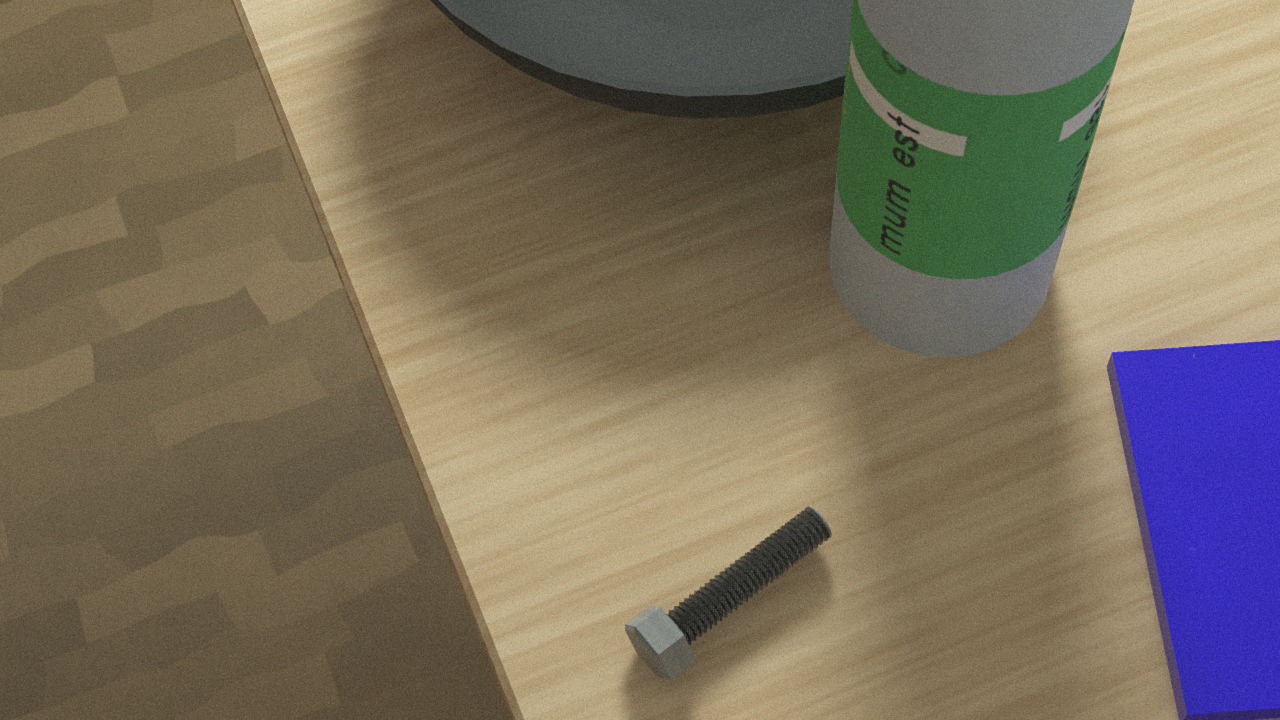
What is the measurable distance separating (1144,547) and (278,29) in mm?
288

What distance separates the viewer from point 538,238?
0.522m

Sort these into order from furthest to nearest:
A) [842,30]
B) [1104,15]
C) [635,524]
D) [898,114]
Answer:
[842,30] → [635,524] → [898,114] → [1104,15]

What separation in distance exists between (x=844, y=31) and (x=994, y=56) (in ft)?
0.524

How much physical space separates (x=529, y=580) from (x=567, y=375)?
0.059 m

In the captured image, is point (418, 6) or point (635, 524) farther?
point (418, 6)

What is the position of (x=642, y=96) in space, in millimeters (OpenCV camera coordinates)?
(1, -67, 485)

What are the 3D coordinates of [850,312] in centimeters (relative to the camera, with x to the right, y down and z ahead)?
(5.6, -1.3, 50.6)

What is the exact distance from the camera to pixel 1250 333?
0.499 metres

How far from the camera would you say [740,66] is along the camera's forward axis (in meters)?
0.540

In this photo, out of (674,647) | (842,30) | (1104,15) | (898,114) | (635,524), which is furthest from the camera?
(842,30)

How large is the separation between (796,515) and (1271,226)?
0.159 metres

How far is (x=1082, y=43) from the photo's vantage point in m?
0.389

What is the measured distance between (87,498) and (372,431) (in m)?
0.228

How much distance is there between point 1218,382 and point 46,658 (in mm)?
1137

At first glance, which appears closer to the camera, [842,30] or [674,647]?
[674,647]

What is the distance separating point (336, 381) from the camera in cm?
153.2

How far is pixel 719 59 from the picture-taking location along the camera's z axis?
542 mm

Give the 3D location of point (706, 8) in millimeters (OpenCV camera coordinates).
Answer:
(19, -103, 553)

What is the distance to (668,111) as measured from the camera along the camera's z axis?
0.493 metres

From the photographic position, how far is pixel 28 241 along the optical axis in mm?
1608

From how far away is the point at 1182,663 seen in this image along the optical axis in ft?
1.471

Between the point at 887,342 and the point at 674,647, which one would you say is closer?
the point at 674,647
